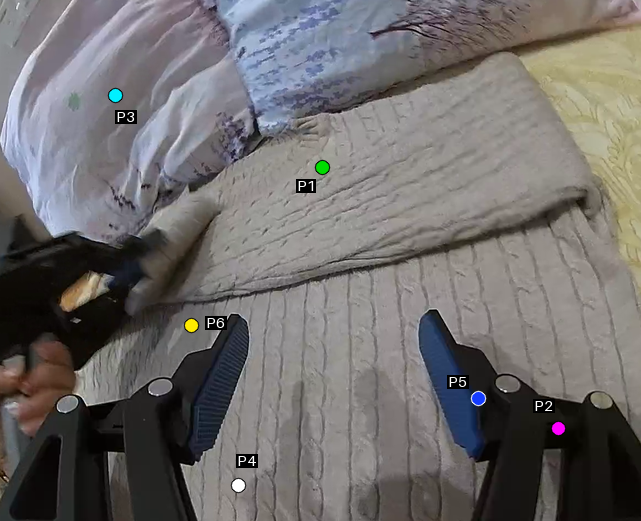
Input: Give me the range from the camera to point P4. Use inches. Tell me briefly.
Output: Measured from the camera, point P4 is 5.8 in away.
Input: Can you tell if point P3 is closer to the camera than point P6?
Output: No.
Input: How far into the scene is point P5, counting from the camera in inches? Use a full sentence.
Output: The distance from the camera to point P5 is 2.8 in.
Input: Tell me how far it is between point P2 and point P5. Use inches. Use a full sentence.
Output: Between point P2 and point P5, the distance is 0.9 in.
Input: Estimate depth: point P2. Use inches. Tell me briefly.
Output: The camera depth at point P2 is 2.4 in.
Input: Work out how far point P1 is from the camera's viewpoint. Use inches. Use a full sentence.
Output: Relative to the camera, point P1 sits at a depth of 10.4 in.
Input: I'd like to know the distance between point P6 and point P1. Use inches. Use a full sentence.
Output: The direct distance between point P6 and point P1 works out to 6.4 in.
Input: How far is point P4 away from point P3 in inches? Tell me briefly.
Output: From point P4 to point P3 it is 16.0 in.
